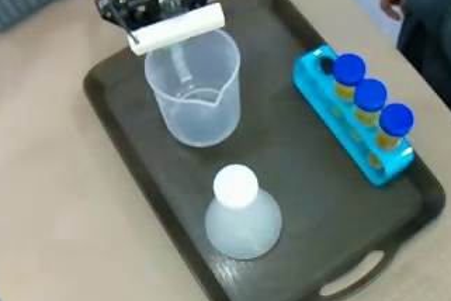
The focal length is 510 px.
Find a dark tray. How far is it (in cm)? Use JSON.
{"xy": [273, 297], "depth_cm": 54.4}
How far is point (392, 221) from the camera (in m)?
0.581
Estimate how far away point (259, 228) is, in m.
0.502
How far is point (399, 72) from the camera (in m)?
0.651
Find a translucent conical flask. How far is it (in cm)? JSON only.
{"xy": [243, 213], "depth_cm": 46.2}
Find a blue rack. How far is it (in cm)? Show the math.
Position in the image: (330, 101)
Opposite edges: (305, 56), (398, 173)
Span in the image = √((398 − 305)² + (173 − 56)²) = 149 px
Physical span ≈ 17.2 cm
Depth = focal length × physical span ÷ span in the image = 510 × 17.2 ÷ 149 = 58.9 cm
